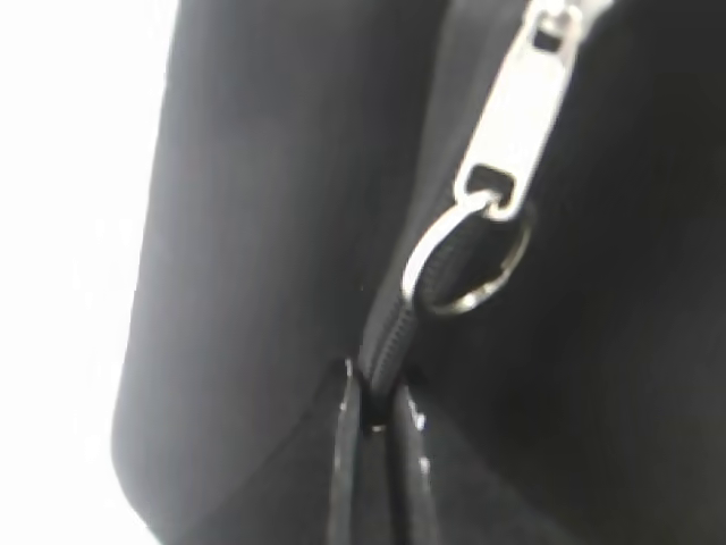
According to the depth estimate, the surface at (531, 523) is 6.5 centimeters from the camera.
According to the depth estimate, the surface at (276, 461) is 8.0 centimeters from the camera.
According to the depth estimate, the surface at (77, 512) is 16.9 centimeters from the camera.
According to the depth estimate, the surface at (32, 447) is 18.3 centimeters from the camera.
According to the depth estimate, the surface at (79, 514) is 16.9 centimeters from the camera.
